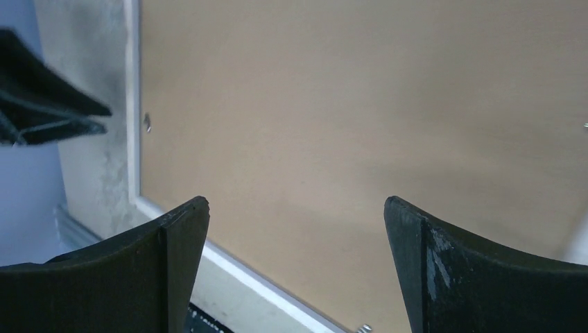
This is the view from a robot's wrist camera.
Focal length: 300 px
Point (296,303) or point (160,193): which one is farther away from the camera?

Point (160,193), I'd say.

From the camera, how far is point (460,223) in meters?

It's roughly 0.202 m from the lens.

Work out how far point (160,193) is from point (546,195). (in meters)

Somewhere around 0.390 m.

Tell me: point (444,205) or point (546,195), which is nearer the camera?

Point (546,195), by the look of it.

